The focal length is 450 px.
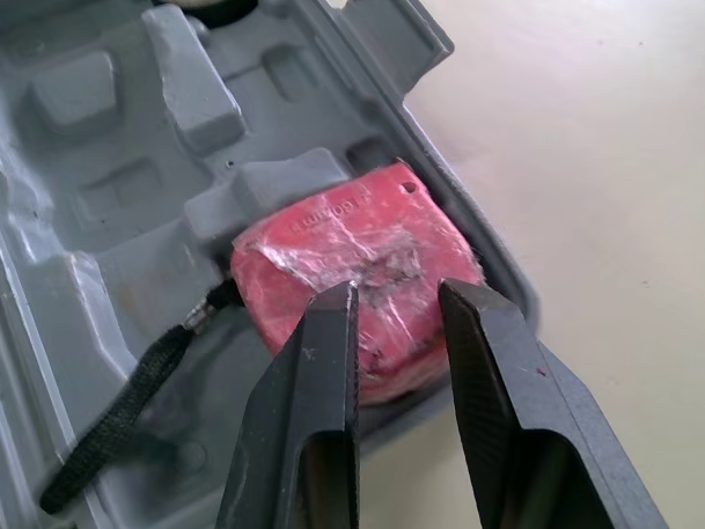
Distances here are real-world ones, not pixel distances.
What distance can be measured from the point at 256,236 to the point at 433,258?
0.150ft

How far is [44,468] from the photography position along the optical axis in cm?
10.4

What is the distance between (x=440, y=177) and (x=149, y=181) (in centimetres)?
9.0

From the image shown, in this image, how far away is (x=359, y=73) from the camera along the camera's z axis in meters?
0.14

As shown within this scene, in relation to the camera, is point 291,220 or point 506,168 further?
point 506,168

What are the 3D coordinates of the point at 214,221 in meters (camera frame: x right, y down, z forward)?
(-0.040, -0.012, 0.131)

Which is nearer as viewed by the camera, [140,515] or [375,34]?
[140,515]

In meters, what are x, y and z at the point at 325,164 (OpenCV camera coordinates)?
(-0.008, -0.029, 0.132)

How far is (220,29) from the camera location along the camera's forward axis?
159 millimetres

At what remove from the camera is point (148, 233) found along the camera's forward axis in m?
0.14

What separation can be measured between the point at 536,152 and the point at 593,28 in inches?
2.58

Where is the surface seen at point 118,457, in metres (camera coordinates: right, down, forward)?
(-0.056, 0.047, 0.110)

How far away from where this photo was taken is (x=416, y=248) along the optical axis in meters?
0.11

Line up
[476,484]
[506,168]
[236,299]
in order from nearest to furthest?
[476,484] → [236,299] → [506,168]

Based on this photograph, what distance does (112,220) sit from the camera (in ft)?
0.46

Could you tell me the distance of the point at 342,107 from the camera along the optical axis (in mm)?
147

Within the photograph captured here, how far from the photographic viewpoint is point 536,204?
144mm

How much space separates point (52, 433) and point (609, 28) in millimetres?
225

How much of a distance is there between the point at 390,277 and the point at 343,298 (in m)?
0.03

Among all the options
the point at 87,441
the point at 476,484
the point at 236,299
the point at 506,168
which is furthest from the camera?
the point at 506,168

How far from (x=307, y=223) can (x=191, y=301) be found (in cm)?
4.1

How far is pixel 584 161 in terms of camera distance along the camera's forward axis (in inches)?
5.90

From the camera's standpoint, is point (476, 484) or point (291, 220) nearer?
point (476, 484)
